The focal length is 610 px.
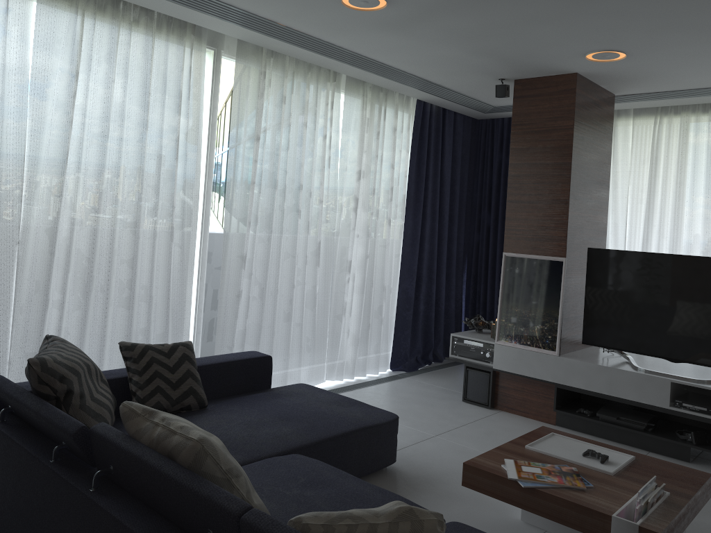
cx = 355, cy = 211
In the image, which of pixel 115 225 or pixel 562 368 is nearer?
pixel 115 225

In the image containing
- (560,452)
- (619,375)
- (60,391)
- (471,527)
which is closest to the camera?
(471,527)

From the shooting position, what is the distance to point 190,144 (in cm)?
408

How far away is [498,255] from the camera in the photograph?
630 centimetres

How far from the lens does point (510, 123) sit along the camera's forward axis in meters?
6.38

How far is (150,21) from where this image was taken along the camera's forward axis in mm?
3799

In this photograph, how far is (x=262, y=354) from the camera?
378cm

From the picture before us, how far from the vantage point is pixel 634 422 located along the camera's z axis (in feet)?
13.2

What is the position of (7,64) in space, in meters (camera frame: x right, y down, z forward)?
(-1.84, -0.78, 3.23)

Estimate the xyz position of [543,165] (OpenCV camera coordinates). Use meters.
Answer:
(1.40, -0.35, 4.57)

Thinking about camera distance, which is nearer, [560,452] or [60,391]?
[60,391]

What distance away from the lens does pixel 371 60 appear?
4.47 m

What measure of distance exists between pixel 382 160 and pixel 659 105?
245 cm

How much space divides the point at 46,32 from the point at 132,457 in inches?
98.1

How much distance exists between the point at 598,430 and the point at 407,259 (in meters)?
2.24

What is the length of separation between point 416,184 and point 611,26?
268cm

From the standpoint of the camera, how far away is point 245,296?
4389 millimetres

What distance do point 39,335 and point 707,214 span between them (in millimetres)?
5040

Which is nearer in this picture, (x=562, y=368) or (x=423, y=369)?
(x=562, y=368)

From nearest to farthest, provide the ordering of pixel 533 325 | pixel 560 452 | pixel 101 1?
pixel 560 452 < pixel 101 1 < pixel 533 325

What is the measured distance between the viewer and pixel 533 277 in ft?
15.0

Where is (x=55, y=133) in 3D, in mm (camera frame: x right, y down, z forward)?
(-1678, -437, 3426)

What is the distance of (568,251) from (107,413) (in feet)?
10.6
